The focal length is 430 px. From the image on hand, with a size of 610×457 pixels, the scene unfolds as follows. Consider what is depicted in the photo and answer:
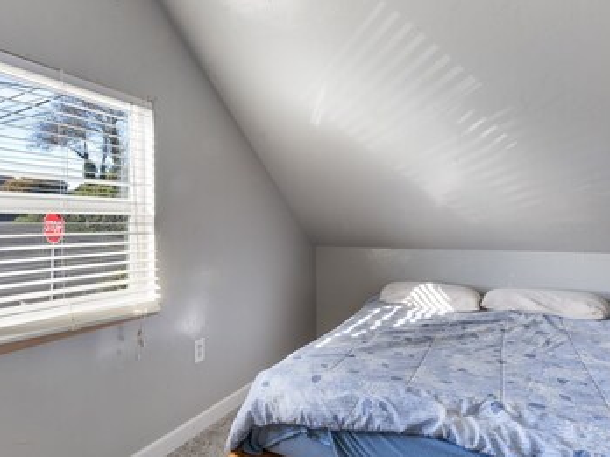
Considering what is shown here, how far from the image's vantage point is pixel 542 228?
2698 millimetres

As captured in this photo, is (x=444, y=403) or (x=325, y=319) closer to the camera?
(x=444, y=403)

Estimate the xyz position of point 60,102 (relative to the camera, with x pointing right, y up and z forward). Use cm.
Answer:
(-94, 48, 158)

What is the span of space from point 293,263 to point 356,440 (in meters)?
1.94

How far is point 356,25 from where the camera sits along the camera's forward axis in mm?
1825

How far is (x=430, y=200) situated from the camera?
8.86 ft

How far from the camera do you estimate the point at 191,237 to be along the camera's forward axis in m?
2.19

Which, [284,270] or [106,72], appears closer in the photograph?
[106,72]

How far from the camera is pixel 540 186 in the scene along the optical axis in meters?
2.39

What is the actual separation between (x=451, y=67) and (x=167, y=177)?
1345 mm

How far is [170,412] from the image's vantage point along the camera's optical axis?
81.9 inches

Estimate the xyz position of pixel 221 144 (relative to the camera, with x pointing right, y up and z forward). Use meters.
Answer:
(-0.48, 0.48, 2.42)

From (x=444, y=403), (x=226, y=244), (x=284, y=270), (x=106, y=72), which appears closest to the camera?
(x=444, y=403)

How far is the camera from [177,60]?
210 centimetres

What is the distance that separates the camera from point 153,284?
1954 mm

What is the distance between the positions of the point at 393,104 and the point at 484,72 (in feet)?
1.32

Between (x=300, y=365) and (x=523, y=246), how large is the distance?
1.90 meters

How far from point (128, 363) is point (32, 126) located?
41.3 inches

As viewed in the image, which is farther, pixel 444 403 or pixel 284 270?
pixel 284 270

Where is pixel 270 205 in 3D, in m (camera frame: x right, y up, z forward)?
(-0.25, 0.15, 2.92)

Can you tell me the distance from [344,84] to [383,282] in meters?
1.75

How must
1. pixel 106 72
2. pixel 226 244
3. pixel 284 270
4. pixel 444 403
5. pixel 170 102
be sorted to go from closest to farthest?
pixel 444 403 → pixel 106 72 → pixel 170 102 → pixel 226 244 → pixel 284 270

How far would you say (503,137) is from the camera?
2.15 meters
